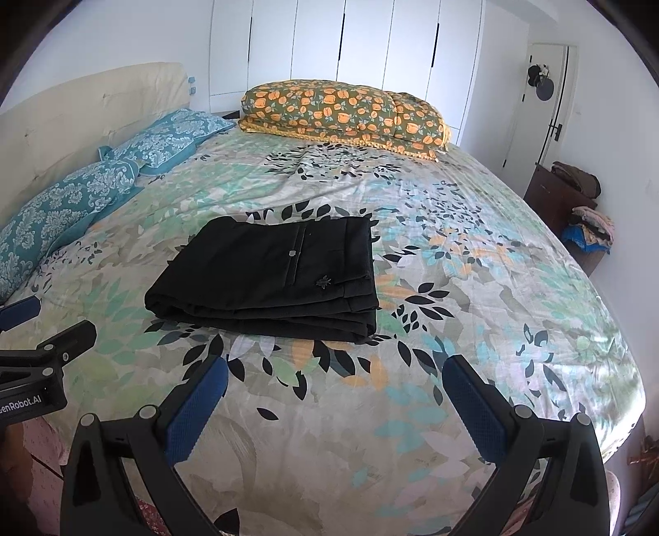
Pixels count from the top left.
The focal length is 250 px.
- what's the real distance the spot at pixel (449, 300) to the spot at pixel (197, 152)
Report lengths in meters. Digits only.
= 1.093
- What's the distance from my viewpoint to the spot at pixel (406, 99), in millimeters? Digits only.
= 905
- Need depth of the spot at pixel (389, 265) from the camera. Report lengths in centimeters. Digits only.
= 42.7
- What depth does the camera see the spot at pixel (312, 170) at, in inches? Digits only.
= 28.3
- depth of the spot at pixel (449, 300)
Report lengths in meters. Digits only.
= 0.374
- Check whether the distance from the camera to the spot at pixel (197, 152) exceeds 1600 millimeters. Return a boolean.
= false
